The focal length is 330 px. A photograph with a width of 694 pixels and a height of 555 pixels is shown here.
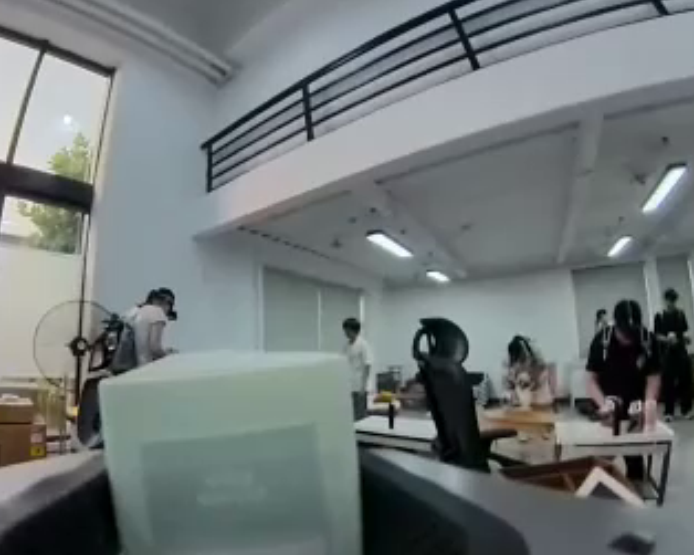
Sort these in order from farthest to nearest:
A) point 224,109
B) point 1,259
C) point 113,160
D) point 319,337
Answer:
point 319,337, point 224,109, point 113,160, point 1,259

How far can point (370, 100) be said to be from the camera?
2746 millimetres

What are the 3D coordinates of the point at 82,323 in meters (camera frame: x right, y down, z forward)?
(-2.322, 0.419, 2.319)

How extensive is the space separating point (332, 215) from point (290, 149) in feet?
3.285

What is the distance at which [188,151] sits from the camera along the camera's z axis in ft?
11.826

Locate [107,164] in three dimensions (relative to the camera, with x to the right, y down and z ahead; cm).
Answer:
(-233.1, -120.7, 267.1)

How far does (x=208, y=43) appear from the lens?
3.560 m

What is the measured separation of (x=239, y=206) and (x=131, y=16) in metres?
2.622

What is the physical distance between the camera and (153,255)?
2.993 m

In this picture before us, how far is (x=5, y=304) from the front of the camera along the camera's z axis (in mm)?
1831

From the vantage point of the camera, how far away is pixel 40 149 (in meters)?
2.239

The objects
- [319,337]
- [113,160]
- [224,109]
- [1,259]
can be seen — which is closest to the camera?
[1,259]

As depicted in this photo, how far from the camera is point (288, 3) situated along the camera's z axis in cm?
328.3

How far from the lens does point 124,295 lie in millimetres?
2651

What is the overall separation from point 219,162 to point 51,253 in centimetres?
218.5

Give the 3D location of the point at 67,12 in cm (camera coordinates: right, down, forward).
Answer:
(-274.0, -305.7, 220.5)

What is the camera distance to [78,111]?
2.632 metres

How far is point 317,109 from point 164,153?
181.5 cm

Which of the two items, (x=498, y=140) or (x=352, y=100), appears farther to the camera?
(x=352, y=100)

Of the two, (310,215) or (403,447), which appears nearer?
(403,447)

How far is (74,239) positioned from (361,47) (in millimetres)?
3305

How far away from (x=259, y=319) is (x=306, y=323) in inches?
40.62

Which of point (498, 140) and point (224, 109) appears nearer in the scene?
point (498, 140)
